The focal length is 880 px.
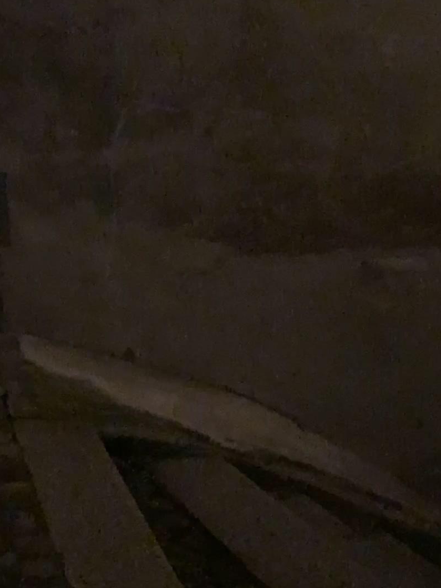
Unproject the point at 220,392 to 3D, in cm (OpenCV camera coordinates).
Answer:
(0, 42, 374)

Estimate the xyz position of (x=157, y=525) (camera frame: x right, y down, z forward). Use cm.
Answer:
(-19, 71, 268)

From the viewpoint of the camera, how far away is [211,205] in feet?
11.6

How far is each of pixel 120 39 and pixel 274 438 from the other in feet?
5.45

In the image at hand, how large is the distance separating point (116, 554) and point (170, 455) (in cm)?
90

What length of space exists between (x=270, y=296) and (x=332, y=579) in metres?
1.40

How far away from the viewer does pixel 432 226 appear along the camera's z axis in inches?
138

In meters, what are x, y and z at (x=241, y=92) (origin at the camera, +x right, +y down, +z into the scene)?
(0.07, -0.75, 3.39)

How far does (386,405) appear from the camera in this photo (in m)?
3.72

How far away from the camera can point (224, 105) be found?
3.41 m

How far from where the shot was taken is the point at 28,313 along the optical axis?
12.2 ft

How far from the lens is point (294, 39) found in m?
3.32

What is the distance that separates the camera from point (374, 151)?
135 inches

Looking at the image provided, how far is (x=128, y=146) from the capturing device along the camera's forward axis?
3.48 metres

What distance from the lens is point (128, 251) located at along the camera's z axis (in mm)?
3611
